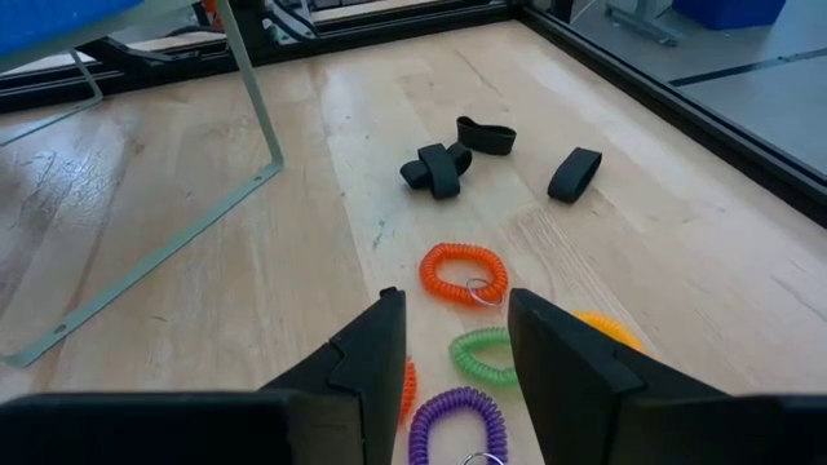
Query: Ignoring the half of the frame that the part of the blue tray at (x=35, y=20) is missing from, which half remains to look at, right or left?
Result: Left
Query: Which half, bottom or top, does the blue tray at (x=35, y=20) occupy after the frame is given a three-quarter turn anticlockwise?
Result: Top
